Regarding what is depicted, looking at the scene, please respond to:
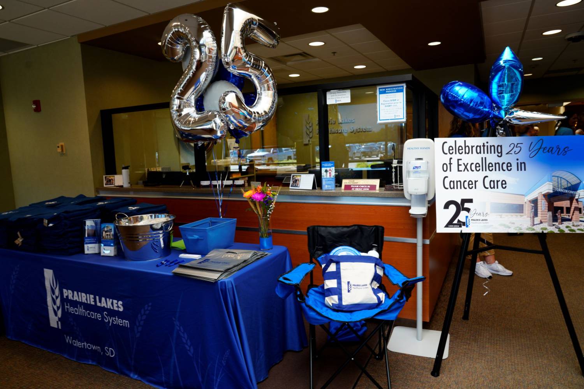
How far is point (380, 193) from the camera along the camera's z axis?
2.92 metres

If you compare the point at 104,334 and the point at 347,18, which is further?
the point at 347,18

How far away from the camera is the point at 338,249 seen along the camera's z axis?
235 cm

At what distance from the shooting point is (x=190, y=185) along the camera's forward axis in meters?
4.17

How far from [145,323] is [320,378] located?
1067 millimetres

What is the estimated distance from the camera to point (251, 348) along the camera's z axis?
2104 mm

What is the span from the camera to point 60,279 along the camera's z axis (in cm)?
251

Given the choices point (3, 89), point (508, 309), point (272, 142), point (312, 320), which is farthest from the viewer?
point (272, 142)

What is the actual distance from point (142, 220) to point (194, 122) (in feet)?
2.56

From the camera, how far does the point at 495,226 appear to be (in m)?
2.22

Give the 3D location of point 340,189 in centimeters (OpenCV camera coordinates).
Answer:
(40, -4, 321)

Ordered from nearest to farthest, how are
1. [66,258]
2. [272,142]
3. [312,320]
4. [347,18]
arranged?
[312,320]
[66,258]
[347,18]
[272,142]

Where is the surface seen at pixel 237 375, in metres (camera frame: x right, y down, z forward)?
(-0.28, 0.91, 1.97)

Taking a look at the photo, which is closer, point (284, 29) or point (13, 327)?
point (13, 327)

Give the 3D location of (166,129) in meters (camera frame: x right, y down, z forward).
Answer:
(-1.80, -0.93, 5.60)

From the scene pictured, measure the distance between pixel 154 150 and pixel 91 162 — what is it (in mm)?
931

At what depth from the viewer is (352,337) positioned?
271 centimetres

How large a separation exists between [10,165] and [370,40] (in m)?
5.50

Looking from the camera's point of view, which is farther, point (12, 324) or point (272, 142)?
point (272, 142)

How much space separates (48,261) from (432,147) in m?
2.62

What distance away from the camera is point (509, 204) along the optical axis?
2.21 metres

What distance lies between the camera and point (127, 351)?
2.32 metres

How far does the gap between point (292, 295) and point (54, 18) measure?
3.89 m
